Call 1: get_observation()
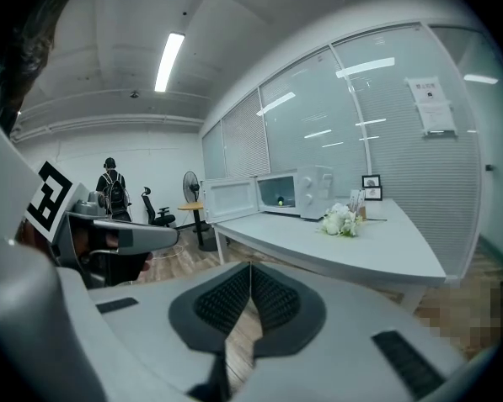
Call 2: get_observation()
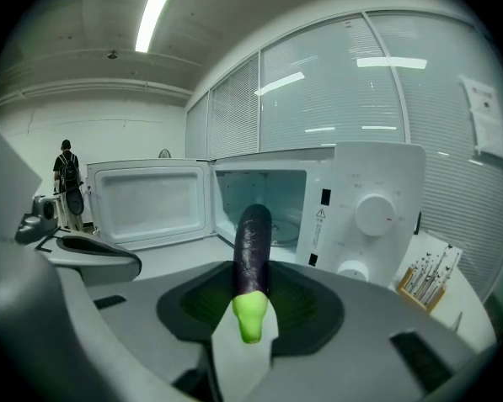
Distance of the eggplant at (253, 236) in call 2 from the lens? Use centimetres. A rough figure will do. 13 cm.
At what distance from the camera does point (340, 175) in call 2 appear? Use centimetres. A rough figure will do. 12 cm.
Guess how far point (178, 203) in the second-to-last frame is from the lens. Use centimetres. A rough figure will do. 280 cm.
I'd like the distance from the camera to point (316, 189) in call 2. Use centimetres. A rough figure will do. 17 cm.
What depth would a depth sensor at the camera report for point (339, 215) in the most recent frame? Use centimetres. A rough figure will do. 12 cm.
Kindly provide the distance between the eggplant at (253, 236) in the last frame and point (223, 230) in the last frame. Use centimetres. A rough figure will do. 27 cm.
